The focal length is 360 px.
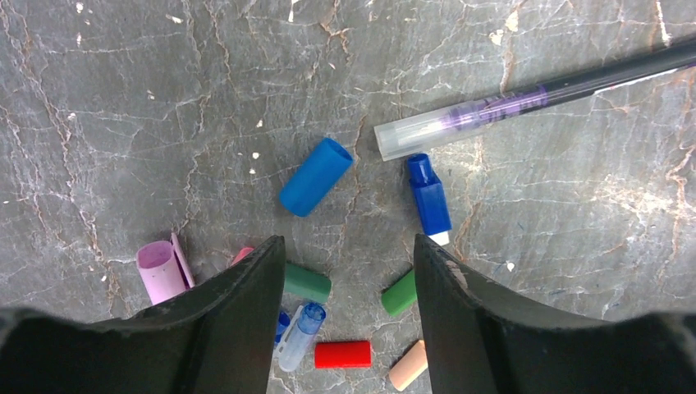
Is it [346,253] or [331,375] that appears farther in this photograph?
[331,375]

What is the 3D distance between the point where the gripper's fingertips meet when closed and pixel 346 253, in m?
0.02

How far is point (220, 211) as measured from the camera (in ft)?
0.52

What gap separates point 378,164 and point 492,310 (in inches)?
3.44

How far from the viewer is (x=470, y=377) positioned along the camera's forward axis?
77mm

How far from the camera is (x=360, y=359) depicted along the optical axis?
189mm

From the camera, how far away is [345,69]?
0.439 feet

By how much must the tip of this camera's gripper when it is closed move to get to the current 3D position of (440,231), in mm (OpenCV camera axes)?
(39, -5, 1)

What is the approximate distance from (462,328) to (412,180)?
7.5 centimetres

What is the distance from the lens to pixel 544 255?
0.569 feet

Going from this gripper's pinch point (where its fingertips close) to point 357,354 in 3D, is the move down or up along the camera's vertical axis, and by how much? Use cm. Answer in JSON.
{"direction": "down", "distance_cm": 6.5}

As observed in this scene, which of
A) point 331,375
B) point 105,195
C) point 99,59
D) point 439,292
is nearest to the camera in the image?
point 439,292

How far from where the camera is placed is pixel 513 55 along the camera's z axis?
0.437ft

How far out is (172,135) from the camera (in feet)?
0.47

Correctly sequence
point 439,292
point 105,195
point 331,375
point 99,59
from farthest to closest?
point 331,375, point 105,195, point 99,59, point 439,292

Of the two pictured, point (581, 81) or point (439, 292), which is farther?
point (581, 81)

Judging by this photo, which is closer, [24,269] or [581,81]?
[581,81]

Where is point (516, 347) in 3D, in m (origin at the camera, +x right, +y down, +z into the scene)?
(0.025, 0.023, 0.055)

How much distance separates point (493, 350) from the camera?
0.211 feet

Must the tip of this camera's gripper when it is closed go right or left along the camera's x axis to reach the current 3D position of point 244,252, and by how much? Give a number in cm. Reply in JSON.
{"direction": "left", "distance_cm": 4.7}

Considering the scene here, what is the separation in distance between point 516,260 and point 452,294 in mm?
102

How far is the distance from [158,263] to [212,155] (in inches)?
1.98

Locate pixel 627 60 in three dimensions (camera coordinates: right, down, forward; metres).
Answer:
(0.104, -0.053, 0.134)

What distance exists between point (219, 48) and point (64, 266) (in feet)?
0.43

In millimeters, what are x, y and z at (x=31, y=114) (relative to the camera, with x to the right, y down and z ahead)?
(-126, -33, 137)

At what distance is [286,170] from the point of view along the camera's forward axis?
0.494 feet
